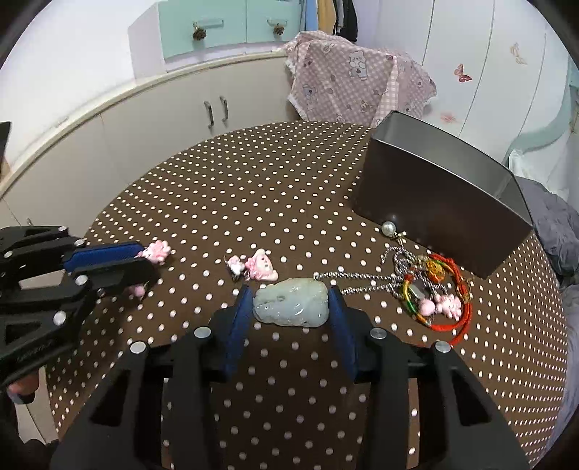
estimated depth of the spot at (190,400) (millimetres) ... 45
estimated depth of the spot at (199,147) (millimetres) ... 245
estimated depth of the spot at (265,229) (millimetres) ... 163
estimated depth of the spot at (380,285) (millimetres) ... 134
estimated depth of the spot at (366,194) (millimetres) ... 158
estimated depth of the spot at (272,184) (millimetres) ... 197
